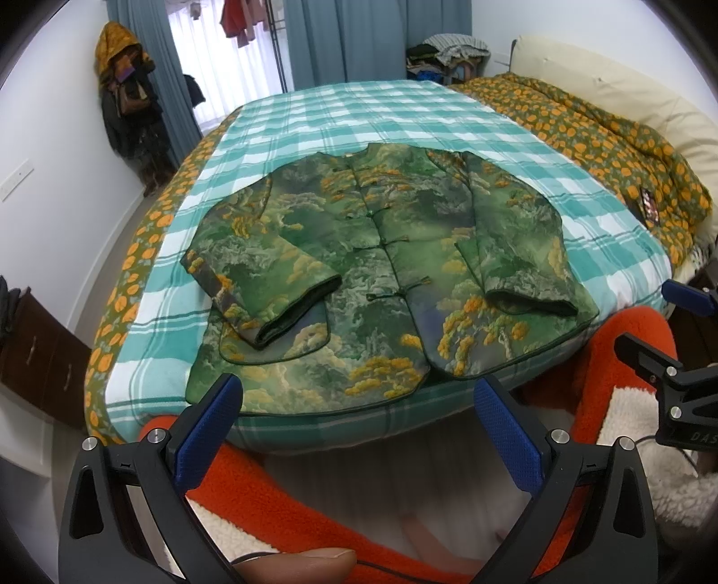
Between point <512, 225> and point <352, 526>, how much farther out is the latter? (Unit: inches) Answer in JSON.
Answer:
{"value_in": 6.5}
